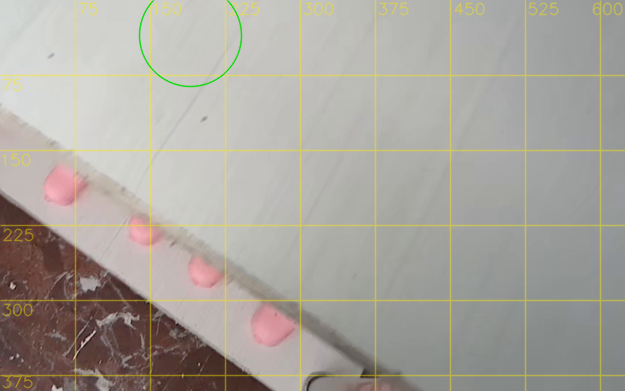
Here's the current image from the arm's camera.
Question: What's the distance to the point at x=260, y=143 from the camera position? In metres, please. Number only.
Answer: 0.160

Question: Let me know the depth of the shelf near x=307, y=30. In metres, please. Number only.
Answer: 0.177

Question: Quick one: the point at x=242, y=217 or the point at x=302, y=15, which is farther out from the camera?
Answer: point at x=302, y=15

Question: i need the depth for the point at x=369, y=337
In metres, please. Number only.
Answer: 0.152

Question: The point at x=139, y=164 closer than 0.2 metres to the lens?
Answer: yes

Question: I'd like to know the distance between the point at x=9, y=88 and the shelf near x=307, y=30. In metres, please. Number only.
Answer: 0.104

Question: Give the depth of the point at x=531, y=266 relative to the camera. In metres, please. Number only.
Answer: 0.172

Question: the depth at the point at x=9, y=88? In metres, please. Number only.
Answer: 0.141

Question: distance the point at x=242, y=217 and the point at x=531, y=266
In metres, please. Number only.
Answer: 0.087

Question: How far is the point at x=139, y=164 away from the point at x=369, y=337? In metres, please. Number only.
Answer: 0.084

